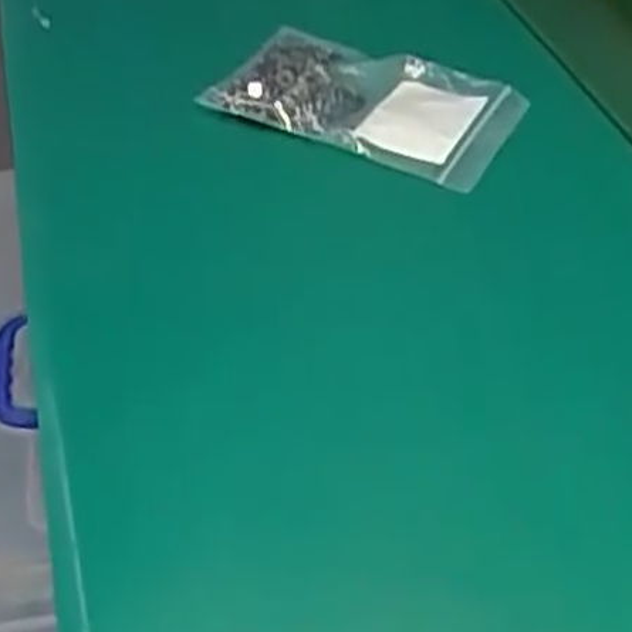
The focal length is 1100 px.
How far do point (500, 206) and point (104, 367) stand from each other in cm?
37.6

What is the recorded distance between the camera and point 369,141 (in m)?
0.56

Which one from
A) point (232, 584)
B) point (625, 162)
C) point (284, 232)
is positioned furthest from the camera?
point (232, 584)

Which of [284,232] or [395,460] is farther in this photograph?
[395,460]

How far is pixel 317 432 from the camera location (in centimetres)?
78.6

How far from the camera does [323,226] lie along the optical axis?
63.9cm

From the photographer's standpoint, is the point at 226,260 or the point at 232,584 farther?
the point at 232,584

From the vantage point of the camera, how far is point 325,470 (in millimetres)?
801

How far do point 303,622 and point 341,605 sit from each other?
1.52 inches

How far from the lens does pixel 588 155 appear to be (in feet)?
1.82

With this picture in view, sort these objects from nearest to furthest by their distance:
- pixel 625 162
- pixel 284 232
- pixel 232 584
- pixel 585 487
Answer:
pixel 625 162, pixel 284 232, pixel 585 487, pixel 232 584

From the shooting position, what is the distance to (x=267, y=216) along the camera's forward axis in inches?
25.73

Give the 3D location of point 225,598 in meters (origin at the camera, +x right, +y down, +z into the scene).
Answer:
(-0.073, 0.226, 0.878)

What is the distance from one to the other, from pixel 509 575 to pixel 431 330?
0.22 metres

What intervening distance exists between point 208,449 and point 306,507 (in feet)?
0.28

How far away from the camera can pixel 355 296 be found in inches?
27.13

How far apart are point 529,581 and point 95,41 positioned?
522mm

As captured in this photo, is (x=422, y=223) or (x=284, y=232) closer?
(x=422, y=223)

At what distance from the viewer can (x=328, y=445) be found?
0.79 m

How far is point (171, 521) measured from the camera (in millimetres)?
862

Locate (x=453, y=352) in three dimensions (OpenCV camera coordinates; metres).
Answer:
(0.089, 0.024, 0.711)

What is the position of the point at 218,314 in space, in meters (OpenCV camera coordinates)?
(-0.066, -0.001, 0.750)

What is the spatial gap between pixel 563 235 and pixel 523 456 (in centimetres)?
21.2
